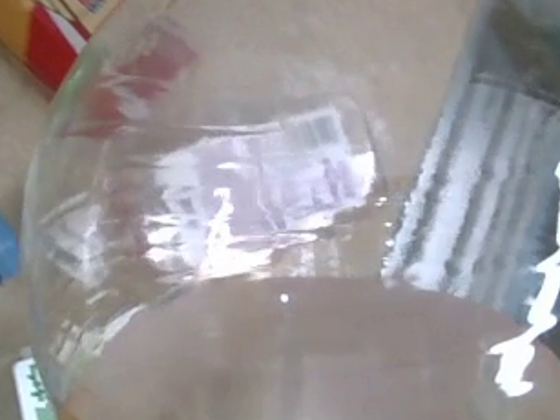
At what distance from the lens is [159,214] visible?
0.06 metres

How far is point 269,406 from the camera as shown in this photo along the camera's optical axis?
53 millimetres

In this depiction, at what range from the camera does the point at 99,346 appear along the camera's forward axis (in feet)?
0.20

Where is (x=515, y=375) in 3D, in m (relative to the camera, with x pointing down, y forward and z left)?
(0.012, 0.053, -0.018)

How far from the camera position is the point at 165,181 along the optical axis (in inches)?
2.31

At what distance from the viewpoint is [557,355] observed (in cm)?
5.5

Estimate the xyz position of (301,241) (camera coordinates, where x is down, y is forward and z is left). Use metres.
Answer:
(0.002, 0.054, -0.002)

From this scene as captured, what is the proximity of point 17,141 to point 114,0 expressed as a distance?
0.08 meters

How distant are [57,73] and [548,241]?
10.16 inches

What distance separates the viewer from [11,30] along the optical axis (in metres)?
0.28

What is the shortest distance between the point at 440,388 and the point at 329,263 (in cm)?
1.2

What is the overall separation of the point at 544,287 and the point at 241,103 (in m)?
0.03

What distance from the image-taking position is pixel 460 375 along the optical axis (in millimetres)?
52

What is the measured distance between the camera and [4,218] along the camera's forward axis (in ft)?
1.04

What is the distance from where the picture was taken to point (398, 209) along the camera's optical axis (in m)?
0.05

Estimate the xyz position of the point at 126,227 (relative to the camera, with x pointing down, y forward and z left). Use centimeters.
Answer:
(0.1, 6.0, 1.3)

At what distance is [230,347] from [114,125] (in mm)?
23

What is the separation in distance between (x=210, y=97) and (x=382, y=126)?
15 millimetres
